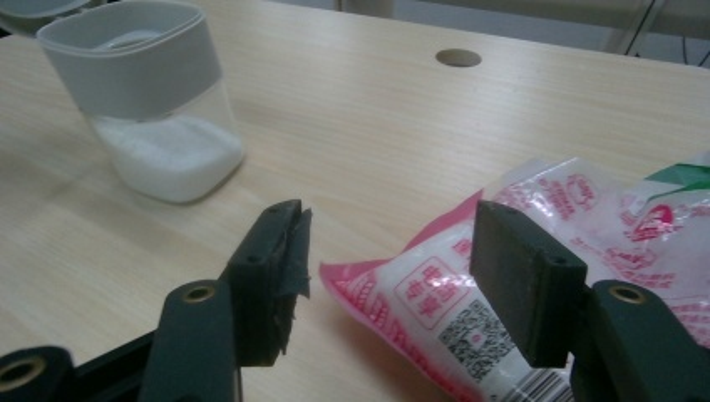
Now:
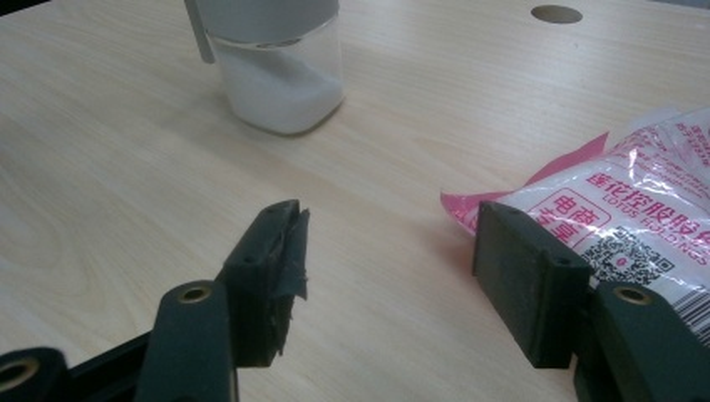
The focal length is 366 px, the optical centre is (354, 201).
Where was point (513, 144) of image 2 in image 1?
[409, 197]
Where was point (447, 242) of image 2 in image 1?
[333, 313]
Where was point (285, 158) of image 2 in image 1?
[177, 229]
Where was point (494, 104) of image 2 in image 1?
[394, 155]
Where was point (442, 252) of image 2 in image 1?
[331, 324]
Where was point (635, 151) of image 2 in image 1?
hidden
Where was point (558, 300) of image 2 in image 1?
on the gripper
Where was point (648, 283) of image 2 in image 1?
[499, 361]
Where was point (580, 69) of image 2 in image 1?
[476, 113]
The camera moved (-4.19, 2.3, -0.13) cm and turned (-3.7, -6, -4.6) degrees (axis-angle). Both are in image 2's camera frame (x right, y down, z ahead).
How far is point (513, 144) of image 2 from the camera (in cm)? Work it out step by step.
In image 1: (409, 197)
Lens distortion: small
Corrected for the turn = (409, 197) rotated by (3.7, 6, 4.6) degrees = (450, 179)
Disparity in x = 450 - 513 = -63 px
Pixels from centre = 450 - 354 = 96 px
Depth = (focal length · move right - pixels from centre · move ahead) / disparity = (366 · (-4.19) - 96 · (-0.13)) / (-63) = (-1533.54 - (-12.48)) / (-63) = -1521.06 / (-63) = 24.1 cm
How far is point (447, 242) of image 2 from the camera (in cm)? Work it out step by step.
In image 1: (333, 313)
Lens distortion: small
Corrected for the turn = (333, 313) rotated by (3.7, 6, 4.6) degrees = (364, 287)
Disparity in x = 364 - 447 = -83 px
Pixels from centre = 364 - 354 = 10 px
Depth = (focal length · move right - pixels from centre · move ahead) / disparity = (366 · (-4.19) - 10 · (-0.13)) / (-83) = (-1533.54 - (-1.3)) / (-83) = -1532.24 / (-83) = 18.5 cm
